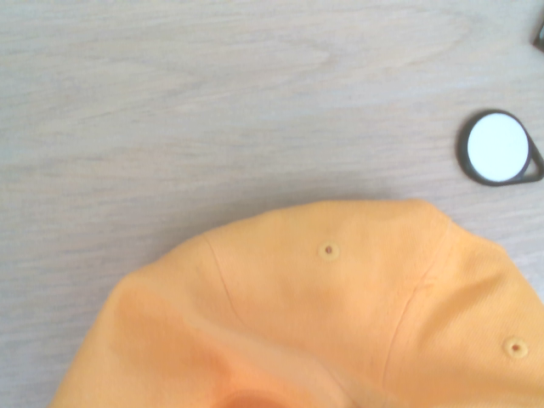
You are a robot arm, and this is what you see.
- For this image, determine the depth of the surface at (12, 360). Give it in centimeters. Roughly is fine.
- I'd say 20 cm.
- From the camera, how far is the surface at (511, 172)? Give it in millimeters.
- Close to 243 mm.
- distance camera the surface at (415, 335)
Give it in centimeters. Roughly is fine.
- Around 19 cm.
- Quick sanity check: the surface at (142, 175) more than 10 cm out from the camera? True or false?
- true
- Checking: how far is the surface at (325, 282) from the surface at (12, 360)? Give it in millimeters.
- approx 126 mm
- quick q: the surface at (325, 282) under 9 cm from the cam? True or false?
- false
